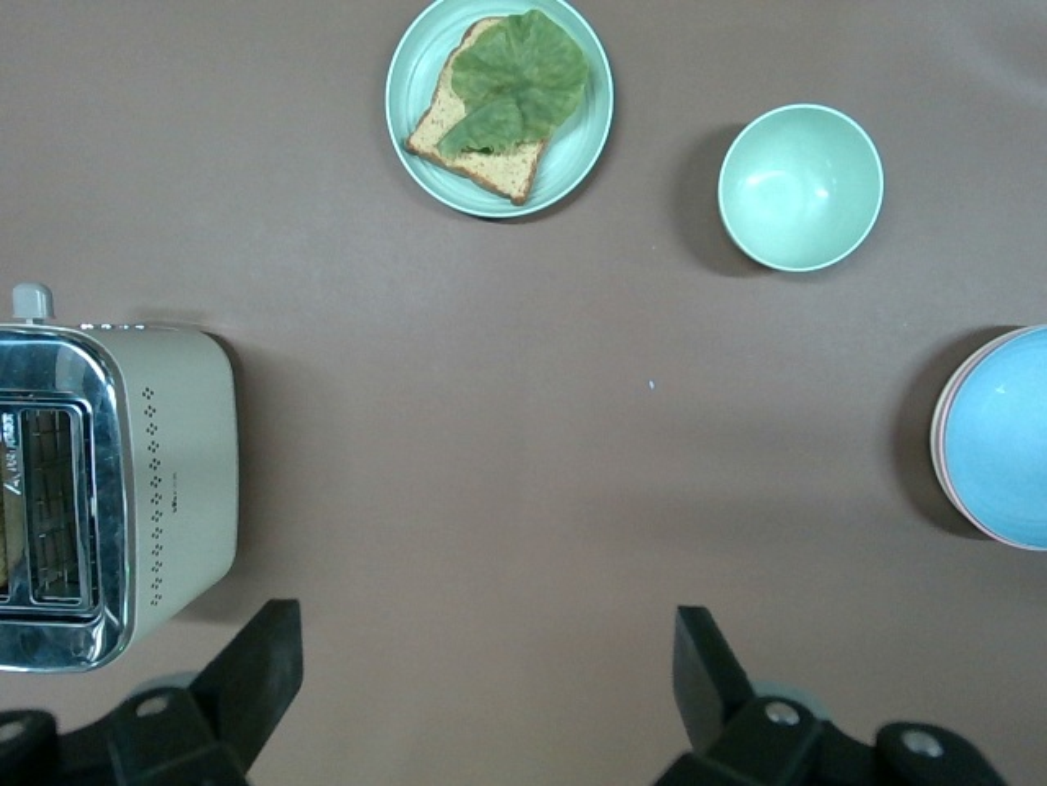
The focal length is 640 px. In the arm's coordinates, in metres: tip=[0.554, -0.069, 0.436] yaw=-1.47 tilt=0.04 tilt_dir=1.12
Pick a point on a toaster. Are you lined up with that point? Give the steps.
Toaster: pixel (118, 413)
Where the gripper would land: (534, 434)
Gap right in the picture ≈ -0.284 m
Gap up in the picture ≈ 0.039 m
Picture right, in the arm's axes = (cos(yaw), sin(yaw)) = (cos(-1.47), sin(-1.47)) = (0.101, -0.995)
Picture up, in the arm's axes = (-sin(yaw), cos(yaw)) = (0.995, 0.101)
Move = gap right × picture right + gap up × picture up = -0.284 × (0.101, -0.995) + 0.039 × (0.995, 0.101) = (0.010, 0.287) m
New position = tip + move = (0.554, -0.069) + (0.010, 0.287) = (0.564, 0.218) m
Distance to move = √(0.010² + 0.287²) = 0.287 m
Lined up (within 0.02 m)? 0.287 ≥ 0.02, so no
